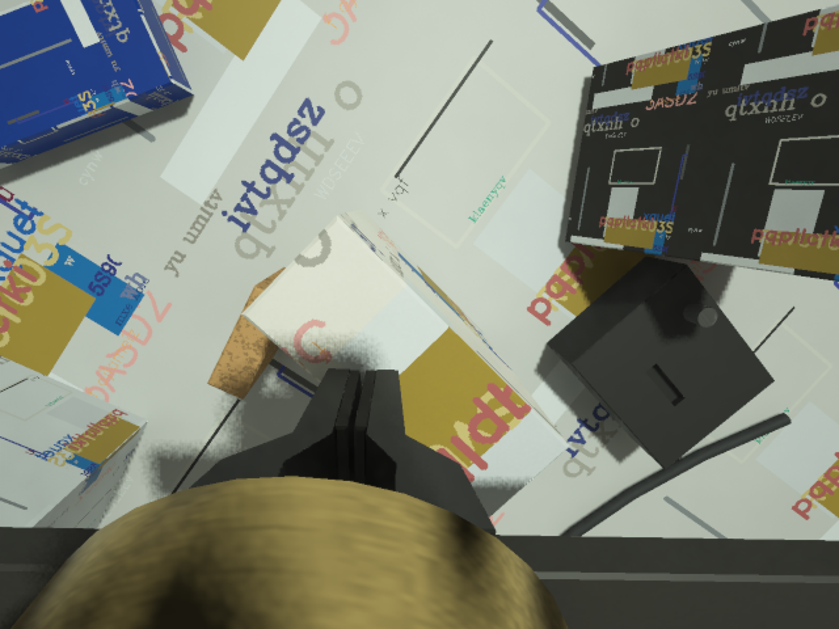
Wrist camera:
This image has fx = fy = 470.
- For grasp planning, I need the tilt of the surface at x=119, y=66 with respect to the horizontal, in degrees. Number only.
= 0
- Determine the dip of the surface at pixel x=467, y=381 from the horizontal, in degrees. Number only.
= 0
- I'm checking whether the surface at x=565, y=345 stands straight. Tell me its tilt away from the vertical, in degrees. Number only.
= 0
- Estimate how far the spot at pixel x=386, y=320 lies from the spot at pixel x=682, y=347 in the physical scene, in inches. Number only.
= 6
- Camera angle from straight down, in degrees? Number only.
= 14
